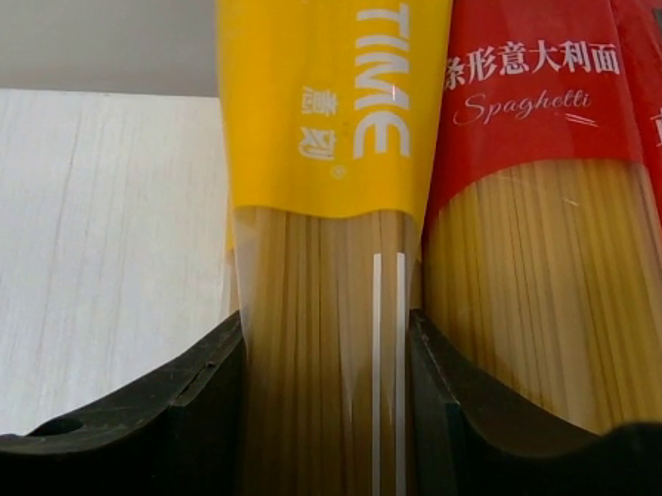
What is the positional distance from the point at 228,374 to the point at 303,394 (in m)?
0.019

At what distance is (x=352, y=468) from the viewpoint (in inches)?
4.47

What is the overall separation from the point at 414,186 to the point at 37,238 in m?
0.115

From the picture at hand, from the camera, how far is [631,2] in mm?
197

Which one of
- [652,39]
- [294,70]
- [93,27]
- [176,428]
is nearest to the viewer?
[176,428]

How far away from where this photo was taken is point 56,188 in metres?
0.184

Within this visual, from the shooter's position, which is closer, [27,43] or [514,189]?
[514,189]

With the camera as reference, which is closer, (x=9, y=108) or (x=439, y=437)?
(x=439, y=437)

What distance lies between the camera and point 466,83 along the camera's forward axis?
0.162 meters

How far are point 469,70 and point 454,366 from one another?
9.7 centimetres

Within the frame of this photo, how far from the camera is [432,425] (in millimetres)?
88

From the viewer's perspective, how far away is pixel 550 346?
135mm

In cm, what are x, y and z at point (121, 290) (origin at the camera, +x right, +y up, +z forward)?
(-6.1, -1.2, 17.3)

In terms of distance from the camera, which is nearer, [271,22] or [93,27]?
[271,22]

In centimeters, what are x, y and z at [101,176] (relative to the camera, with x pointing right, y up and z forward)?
(-7.3, 2.3, 18.7)

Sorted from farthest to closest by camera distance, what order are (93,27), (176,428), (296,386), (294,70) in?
1. (93,27)
2. (294,70)
3. (296,386)
4. (176,428)

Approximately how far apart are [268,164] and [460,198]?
51mm

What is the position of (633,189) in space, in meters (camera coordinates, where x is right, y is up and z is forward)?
(0.082, 0.016, 0.153)

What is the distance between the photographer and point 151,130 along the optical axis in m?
0.197

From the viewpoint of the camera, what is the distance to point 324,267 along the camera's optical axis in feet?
0.423

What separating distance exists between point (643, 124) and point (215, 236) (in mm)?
137

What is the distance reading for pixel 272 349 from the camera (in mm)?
121

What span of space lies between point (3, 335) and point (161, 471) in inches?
4.57
